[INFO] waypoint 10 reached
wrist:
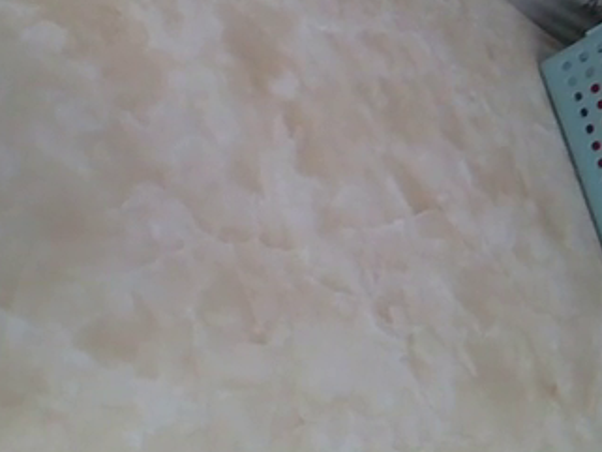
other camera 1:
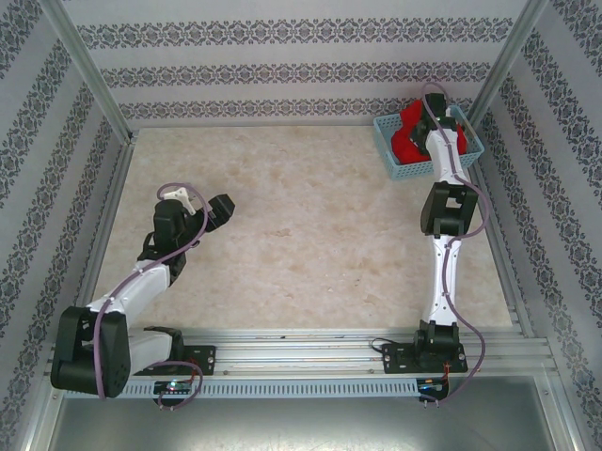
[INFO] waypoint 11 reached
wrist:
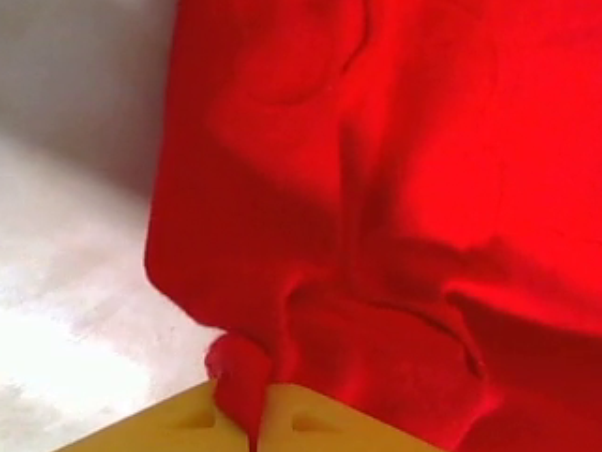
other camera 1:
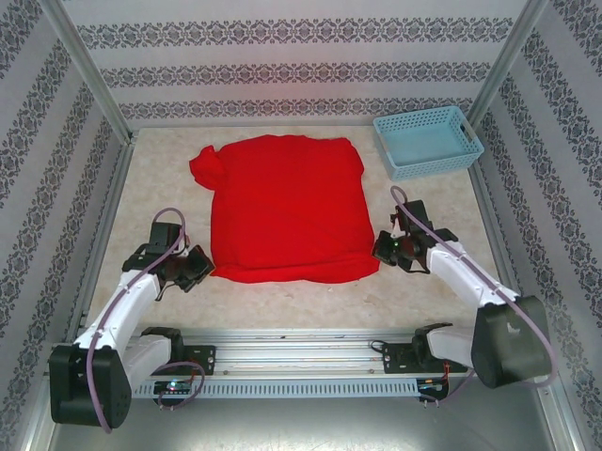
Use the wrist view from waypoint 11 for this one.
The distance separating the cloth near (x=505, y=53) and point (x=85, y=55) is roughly 100 millimeters.
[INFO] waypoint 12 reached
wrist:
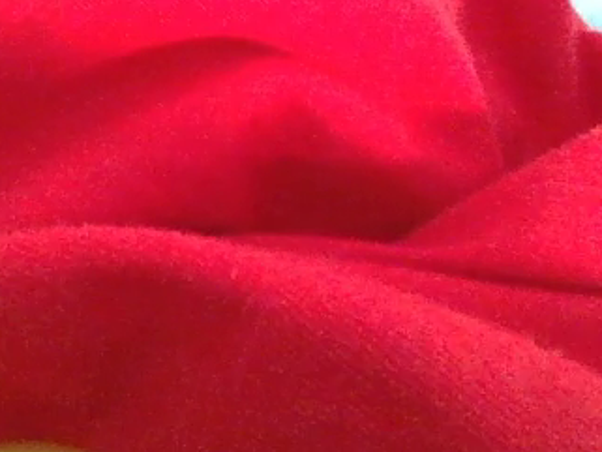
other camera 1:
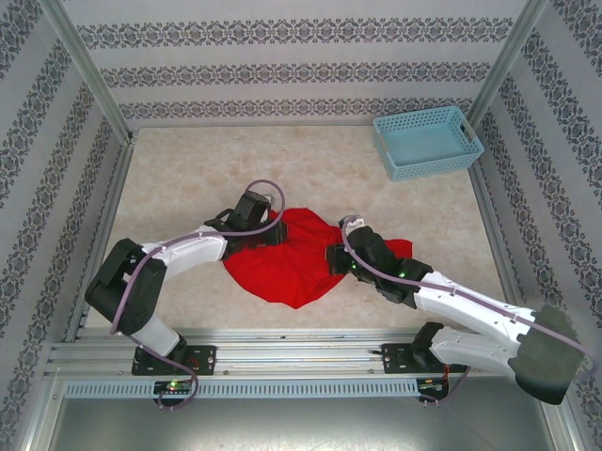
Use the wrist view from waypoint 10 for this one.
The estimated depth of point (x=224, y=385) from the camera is 282 millimeters.
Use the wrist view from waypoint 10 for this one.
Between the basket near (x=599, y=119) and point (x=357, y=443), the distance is 385 millimeters.
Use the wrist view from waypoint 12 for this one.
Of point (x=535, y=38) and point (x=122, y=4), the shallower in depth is point (x=122, y=4).
